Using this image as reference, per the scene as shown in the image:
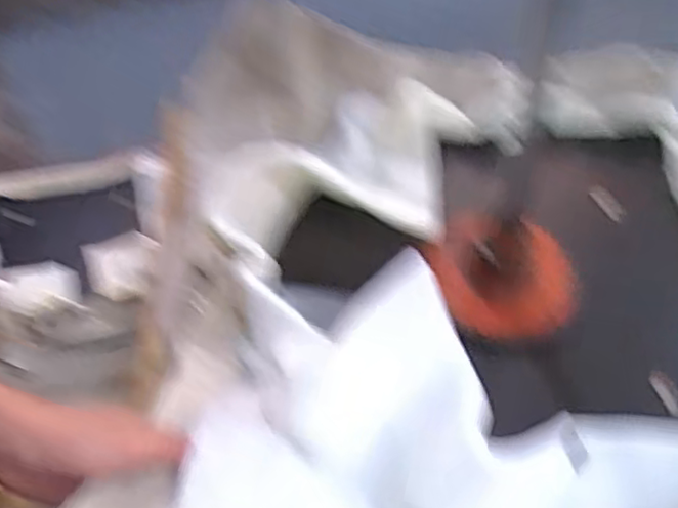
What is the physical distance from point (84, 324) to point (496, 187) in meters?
1.104

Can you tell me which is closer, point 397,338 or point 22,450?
point 22,450

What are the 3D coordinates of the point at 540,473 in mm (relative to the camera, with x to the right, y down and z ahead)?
(144, 156, 461)

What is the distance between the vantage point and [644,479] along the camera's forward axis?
1.505ft

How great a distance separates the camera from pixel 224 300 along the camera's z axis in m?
0.592

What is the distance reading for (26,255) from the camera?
1740 millimetres

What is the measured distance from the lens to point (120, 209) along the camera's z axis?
1840 mm

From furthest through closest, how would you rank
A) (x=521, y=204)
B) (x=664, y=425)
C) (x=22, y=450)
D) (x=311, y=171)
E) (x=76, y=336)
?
1. (x=76, y=336)
2. (x=521, y=204)
3. (x=311, y=171)
4. (x=664, y=425)
5. (x=22, y=450)

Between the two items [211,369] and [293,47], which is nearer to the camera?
[211,369]

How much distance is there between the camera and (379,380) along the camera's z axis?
48.6cm

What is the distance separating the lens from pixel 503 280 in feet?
1.962

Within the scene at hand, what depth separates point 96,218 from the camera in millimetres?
1819

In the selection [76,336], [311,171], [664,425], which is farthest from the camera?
[76,336]

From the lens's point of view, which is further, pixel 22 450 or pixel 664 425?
pixel 664 425

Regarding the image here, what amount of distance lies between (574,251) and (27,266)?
1.354 metres

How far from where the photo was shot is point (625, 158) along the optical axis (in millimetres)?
745

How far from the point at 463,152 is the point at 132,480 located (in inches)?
19.46

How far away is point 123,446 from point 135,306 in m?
1.193

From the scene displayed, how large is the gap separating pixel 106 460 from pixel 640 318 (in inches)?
19.28

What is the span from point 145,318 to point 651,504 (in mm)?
1290

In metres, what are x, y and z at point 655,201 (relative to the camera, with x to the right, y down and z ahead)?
(0.328, -0.055, 0.695)

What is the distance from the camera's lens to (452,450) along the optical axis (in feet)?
1.513

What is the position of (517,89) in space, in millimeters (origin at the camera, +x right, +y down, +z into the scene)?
(193, -171, 756)
